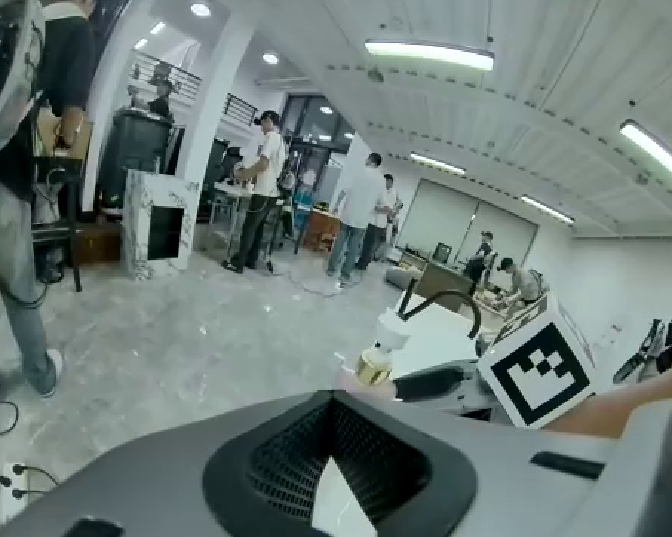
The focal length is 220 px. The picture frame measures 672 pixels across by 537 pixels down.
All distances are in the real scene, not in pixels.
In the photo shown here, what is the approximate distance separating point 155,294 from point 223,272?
2.485ft

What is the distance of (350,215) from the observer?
281.7 cm

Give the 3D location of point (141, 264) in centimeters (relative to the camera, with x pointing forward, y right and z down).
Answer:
(134.9, -144.3, -4.2)

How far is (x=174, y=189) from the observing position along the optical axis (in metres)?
1.40

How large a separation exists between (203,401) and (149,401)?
0.775 ft

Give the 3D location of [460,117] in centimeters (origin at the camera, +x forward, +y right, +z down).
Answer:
(272.6, 182.0, -220.7)

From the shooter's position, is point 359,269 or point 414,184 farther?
point 414,184

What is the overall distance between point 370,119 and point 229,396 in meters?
4.60

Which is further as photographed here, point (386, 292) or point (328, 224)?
point (328, 224)

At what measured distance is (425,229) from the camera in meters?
4.91

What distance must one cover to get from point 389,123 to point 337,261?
9.220 ft

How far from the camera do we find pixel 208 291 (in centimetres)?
163.4

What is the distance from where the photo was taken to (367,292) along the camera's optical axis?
2.98 meters

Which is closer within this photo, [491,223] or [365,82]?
[365,82]

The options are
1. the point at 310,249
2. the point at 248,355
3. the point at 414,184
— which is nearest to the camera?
the point at 248,355

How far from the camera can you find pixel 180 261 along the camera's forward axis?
5.448 ft

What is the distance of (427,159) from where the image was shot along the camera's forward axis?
4.20 meters

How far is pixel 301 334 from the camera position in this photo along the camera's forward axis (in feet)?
5.14

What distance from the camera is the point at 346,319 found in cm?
203.2

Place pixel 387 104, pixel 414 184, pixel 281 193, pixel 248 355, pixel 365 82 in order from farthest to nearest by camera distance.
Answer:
pixel 414 184 → pixel 387 104 → pixel 365 82 → pixel 281 193 → pixel 248 355

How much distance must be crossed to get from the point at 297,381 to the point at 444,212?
481.3 cm

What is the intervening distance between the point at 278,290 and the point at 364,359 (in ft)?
6.50

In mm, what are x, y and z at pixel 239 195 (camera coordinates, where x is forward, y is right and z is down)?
(2148, -987, -766)
